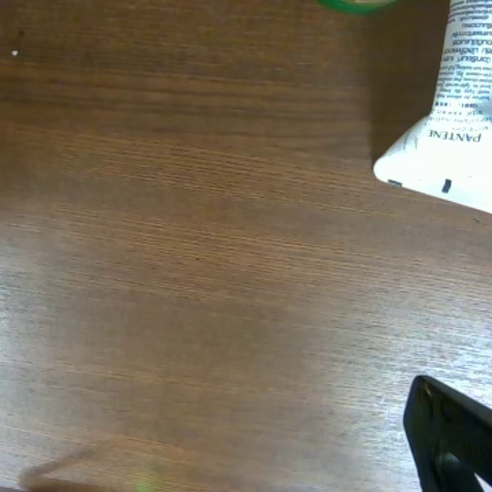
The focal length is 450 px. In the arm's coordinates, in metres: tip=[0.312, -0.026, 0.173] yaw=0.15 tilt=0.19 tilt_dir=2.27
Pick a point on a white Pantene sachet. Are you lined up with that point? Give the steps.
White Pantene sachet: pixel (459, 157)
Where the gripper would land: (218, 215)
Gap right in the image ~ 0.112 m
Gap up in the image ~ 0.041 m
Image right, in the arm's axes = (cos(yaw), sin(yaw)) = (cos(0.15), sin(0.15)) = (0.989, 0.149)
Image up, in the arm's axes = (-sin(yaw), cos(yaw)) = (-0.149, 0.989)
Move = gap right * image right + gap up * image up = 0.112 * (0.989, 0.149) + 0.041 * (-0.149, 0.989) = (0.105, 0.057) m
Goal = tip + move = (0.312, -0.026) + (0.105, 0.057) = (0.417, 0.031) m
Distance to move = sqrt(0.105**2 + 0.057**2) = 0.119 m
Lined up (within 0.02 m)? 0.119 >= 0.02, so no
